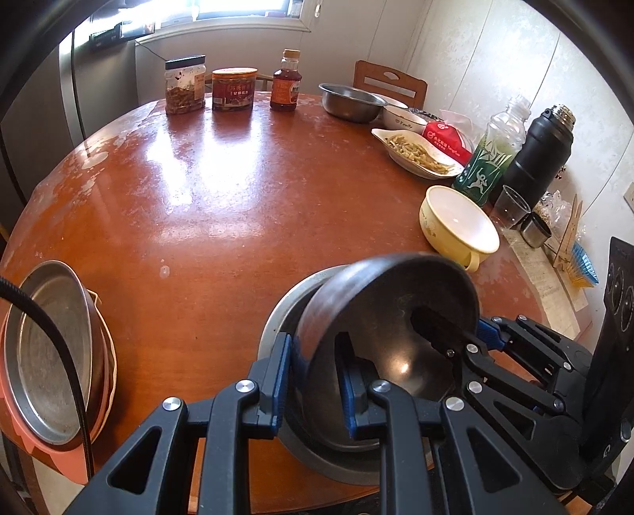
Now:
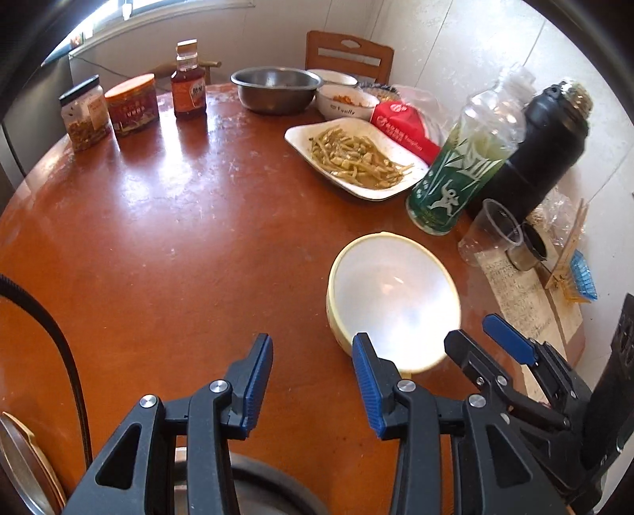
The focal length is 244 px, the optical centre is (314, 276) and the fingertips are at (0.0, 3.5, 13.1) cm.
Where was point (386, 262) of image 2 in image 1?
[448, 207]
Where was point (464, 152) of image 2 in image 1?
[489, 149]
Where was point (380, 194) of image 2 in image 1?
[437, 174]
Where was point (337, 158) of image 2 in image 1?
[405, 153]
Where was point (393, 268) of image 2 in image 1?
[453, 212]
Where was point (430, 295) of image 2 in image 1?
[477, 234]
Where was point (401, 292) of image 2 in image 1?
[458, 228]
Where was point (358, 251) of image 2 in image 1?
[432, 197]
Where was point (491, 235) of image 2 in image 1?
[510, 213]
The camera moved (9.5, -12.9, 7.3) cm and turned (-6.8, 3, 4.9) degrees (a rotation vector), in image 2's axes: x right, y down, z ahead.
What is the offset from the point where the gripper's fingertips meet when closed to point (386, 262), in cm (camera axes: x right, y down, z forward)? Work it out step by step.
Match in image 1: (448, 207)
Lens distortion: too large to triangulate
Depth ≈ 20.1 cm
Right of the camera ≈ 6.2 cm
Down from the camera ≈ -1.3 cm
Offset = (right, down, depth) - fingertips = (6.2, -1.3, 20.1) - (0.0, 3.5, 13.1) = (6.2, -4.8, 7.0) cm
Would closing now pinch that exact spot? no
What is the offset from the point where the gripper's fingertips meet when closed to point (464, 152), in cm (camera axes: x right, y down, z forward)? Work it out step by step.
Match in image 1: (489, 149)
Lens distortion: too large to triangulate
Depth ≈ 17.9 cm
Right of the camera ≈ 14.4 cm
Down from the camera ≈ -12.0 cm
Offset = (right, down, depth) - fingertips = (14.4, -12.0, 17.9) - (0.0, 3.5, 13.1) = (14.4, -15.5, 4.8) cm
Would closing now pinch that exact spot? no
